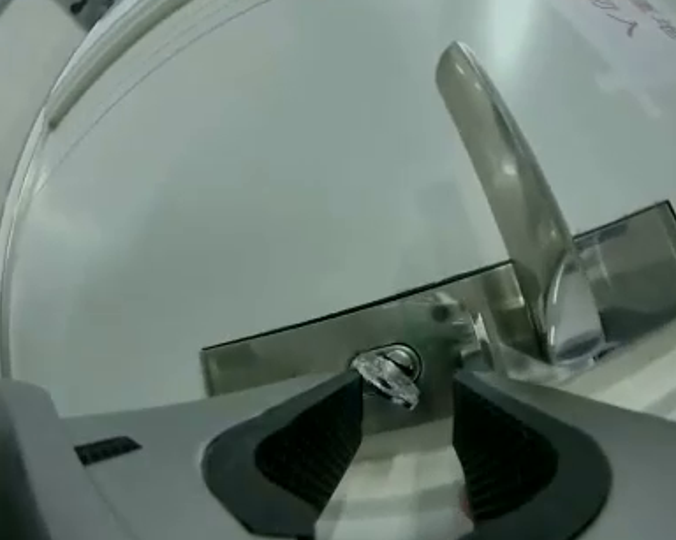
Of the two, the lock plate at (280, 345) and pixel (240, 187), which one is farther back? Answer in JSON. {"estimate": "pixel (240, 187)"}
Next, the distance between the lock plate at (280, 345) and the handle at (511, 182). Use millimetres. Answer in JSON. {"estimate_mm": 148}
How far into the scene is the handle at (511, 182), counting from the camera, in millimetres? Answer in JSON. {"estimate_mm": 73}
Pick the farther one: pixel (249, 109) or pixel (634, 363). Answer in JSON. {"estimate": "pixel (249, 109)"}
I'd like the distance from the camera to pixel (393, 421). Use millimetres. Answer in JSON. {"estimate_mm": 128}
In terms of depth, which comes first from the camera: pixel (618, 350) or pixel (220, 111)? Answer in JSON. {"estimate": "pixel (618, 350)"}
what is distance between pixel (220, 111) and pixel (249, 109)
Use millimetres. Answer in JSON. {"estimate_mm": 39}
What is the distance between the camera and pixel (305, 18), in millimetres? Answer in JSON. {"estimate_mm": 229}
